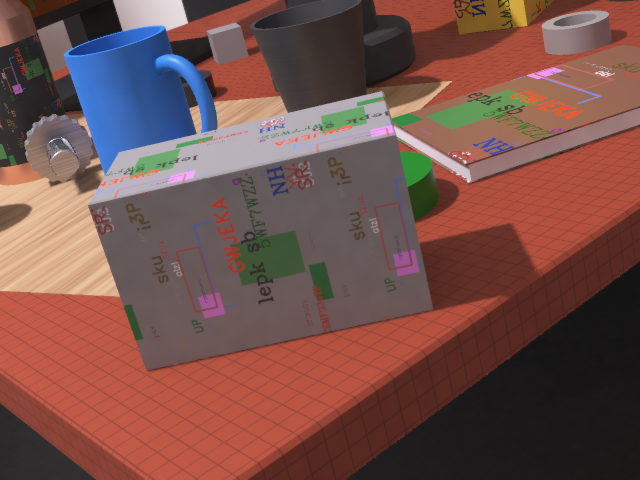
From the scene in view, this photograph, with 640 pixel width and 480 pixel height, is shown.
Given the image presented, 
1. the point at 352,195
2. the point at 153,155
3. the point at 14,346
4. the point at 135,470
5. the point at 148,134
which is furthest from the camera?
the point at 148,134

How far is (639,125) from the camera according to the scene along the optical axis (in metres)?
0.538

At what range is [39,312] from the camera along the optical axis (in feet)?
1.629

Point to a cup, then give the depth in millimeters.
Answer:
(314, 52), 658 millimeters

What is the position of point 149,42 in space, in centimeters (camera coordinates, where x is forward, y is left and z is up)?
(59.9, 10.6, 12.3)

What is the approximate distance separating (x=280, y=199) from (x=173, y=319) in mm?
70

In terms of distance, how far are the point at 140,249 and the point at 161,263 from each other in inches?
0.40

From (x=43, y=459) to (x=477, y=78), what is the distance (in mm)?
1475

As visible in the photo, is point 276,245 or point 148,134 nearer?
point 276,245

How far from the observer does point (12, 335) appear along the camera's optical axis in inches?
18.81

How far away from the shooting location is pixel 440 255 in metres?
0.447

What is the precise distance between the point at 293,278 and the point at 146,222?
63 millimetres

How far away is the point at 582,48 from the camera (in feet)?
2.309

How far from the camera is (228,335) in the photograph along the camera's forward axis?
1.323ft

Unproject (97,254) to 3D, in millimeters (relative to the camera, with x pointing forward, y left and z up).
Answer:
(554, 128, -8)

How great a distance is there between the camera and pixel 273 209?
38.1 cm

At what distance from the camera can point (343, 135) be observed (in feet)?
1.254

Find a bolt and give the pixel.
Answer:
[58, 148]

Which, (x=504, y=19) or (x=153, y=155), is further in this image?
(x=504, y=19)
